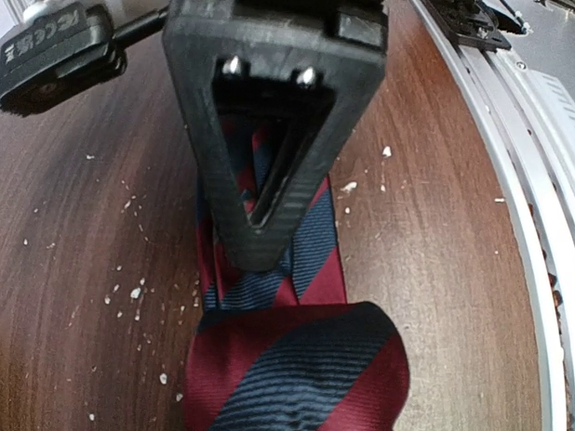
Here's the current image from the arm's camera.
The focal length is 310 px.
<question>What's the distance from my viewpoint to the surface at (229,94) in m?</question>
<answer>Approximately 0.094 m</answer>
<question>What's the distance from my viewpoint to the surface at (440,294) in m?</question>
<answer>Approximately 0.121 m</answer>
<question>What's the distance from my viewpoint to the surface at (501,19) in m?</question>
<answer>Approximately 0.261 m</answer>
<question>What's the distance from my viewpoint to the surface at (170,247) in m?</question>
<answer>Approximately 0.137 m</answer>
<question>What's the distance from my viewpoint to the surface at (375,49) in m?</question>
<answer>Approximately 0.081 m</answer>
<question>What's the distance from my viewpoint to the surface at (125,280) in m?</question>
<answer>Approximately 0.130 m</answer>
